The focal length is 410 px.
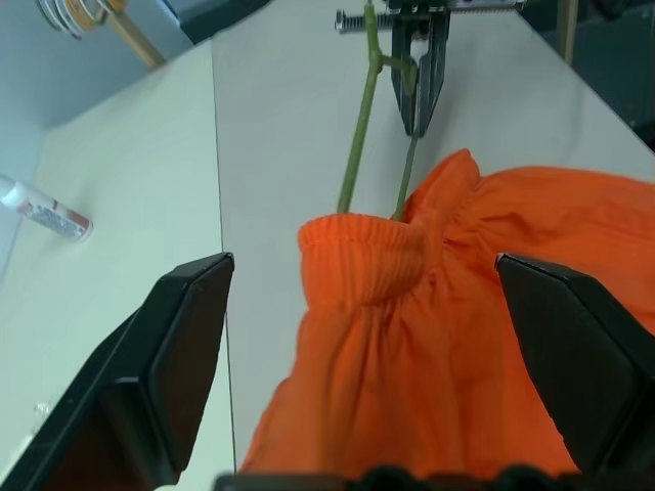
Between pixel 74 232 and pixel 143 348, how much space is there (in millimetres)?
577

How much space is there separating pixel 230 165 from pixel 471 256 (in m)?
0.32

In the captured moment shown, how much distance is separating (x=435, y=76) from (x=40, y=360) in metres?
0.53

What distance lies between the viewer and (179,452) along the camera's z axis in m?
0.07

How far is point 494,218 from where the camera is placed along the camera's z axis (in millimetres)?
290

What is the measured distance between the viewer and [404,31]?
0.962 feet

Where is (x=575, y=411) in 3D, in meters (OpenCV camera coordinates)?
(0.047, 0.031, 0.074)

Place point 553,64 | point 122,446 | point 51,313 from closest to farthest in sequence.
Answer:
point 122,446 → point 553,64 → point 51,313

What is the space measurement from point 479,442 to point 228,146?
0.43m

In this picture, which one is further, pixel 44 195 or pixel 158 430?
pixel 44 195

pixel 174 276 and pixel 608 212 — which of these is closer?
pixel 174 276

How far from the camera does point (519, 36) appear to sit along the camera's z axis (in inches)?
15.74

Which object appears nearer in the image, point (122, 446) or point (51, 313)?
point (122, 446)

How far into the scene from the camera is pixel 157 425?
6.4cm

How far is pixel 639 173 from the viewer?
0.932ft

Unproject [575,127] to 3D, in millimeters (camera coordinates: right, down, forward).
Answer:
(201, -95, 321)

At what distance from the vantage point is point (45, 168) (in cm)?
71.5

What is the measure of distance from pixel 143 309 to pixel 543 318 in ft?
0.26

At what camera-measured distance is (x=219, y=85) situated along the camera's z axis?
60.2cm

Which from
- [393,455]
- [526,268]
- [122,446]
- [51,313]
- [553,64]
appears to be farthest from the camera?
[51,313]

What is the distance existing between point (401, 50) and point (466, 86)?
129 millimetres

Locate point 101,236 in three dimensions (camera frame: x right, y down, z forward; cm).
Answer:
(-30.4, -1.2, 54.2)

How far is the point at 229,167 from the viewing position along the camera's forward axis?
49.8cm
